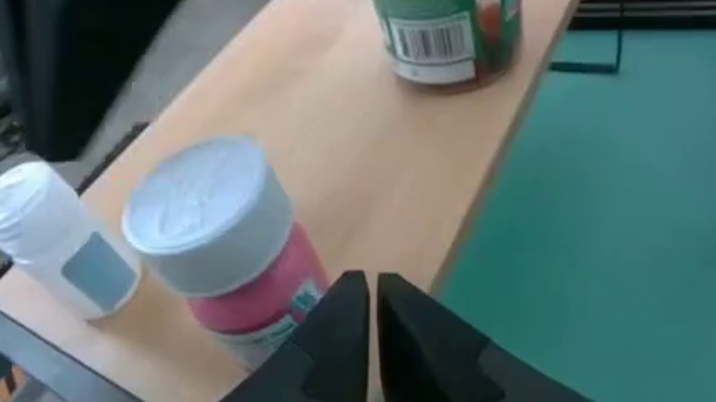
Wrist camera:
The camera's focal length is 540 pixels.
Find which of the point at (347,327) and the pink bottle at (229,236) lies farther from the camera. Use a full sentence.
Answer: Of the point at (347,327) and the pink bottle at (229,236), the one with the larger depth is the pink bottle at (229,236).
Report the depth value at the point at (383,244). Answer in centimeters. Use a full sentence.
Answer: The point at (383,244) has a depth from the camera of 20.1 centimeters.
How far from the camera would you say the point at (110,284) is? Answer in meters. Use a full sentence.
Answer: The point at (110,284) sits 0.199 meters from the camera.
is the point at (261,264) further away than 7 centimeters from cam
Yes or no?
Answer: yes
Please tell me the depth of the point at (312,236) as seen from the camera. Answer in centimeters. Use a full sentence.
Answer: From the lens, the point at (312,236) is about 21.2 centimeters away.
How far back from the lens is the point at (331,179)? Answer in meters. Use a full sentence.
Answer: From the lens, the point at (331,179) is about 0.230 meters away.
